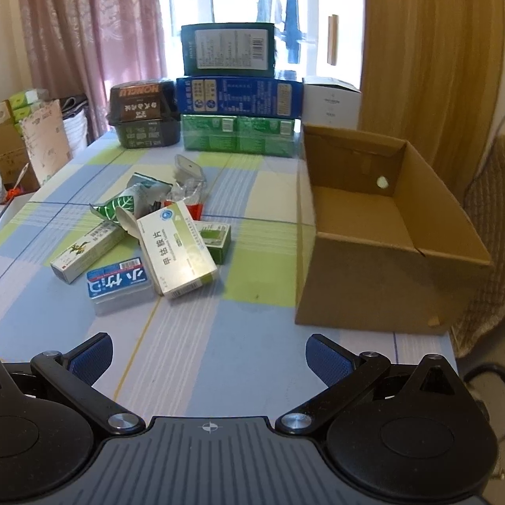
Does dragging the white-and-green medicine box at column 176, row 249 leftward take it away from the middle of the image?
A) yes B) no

A

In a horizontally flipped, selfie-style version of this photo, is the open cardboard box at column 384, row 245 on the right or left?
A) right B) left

B

